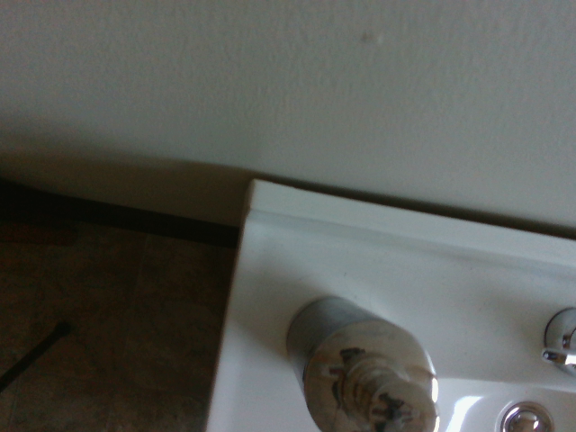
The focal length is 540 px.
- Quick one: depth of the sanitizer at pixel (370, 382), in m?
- About 0.217 m
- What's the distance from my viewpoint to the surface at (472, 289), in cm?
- About 40.7 cm
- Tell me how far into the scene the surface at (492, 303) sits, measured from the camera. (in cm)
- About 40.8 cm
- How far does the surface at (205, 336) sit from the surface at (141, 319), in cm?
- About 14.8 cm
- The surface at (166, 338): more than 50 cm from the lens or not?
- Yes
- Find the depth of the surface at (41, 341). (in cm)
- About 121.4 cm
